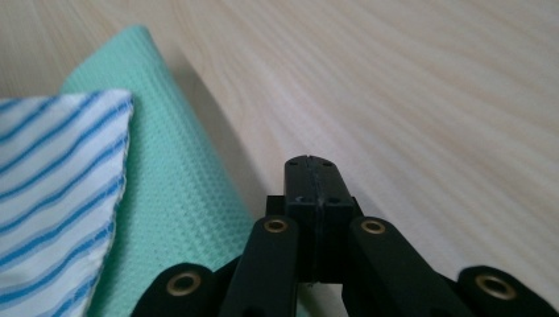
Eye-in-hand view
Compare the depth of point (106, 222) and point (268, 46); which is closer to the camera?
Point (106, 222).
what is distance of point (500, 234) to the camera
112 millimetres.
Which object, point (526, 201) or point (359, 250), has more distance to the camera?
Point (526, 201).
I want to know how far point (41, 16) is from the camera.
187 millimetres.
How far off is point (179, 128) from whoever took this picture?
106 millimetres.
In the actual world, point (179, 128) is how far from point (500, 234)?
131 millimetres.
